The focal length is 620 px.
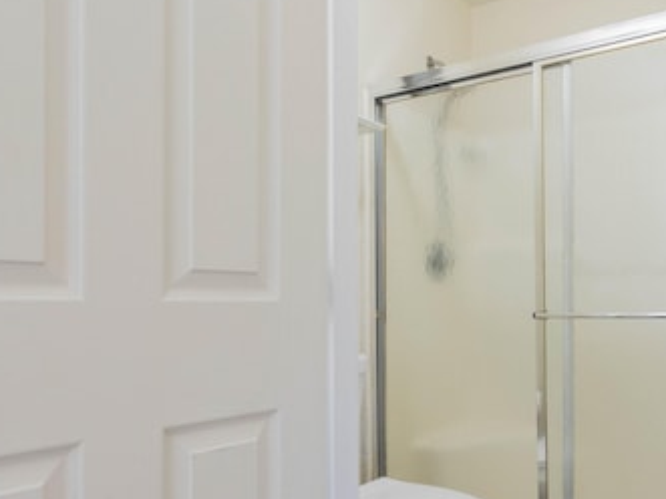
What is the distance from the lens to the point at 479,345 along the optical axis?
229cm

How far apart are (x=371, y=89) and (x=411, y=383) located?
116 cm

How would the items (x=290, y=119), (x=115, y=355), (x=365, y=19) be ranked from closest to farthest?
1. (x=115, y=355)
2. (x=290, y=119)
3. (x=365, y=19)

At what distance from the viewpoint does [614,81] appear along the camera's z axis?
79.2 inches

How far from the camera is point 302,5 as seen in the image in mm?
1091

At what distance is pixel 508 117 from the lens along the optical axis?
2263 millimetres

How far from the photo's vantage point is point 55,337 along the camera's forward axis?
0.78m

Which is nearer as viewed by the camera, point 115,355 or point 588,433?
point 115,355

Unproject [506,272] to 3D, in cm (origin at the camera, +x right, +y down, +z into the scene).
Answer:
(65, 9, 224)

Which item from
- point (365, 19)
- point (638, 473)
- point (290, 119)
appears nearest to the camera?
point (290, 119)

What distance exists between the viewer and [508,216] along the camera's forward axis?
2.25 m

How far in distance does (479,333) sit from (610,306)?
1.68 feet

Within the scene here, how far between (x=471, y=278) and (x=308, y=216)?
1390 mm

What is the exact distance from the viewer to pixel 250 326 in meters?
0.98

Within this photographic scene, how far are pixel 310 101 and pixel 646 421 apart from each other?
5.26ft

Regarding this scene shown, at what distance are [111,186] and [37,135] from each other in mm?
93

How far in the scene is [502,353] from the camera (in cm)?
224

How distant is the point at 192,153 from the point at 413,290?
5.30ft

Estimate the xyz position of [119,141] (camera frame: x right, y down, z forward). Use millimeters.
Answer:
(-257, -131, 860)

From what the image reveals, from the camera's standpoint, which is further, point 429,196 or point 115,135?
point 429,196

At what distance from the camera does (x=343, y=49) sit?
3.81ft

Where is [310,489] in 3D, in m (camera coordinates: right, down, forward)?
(-0.03, 0.40, 1.03)

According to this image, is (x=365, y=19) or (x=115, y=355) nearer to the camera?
(x=115, y=355)
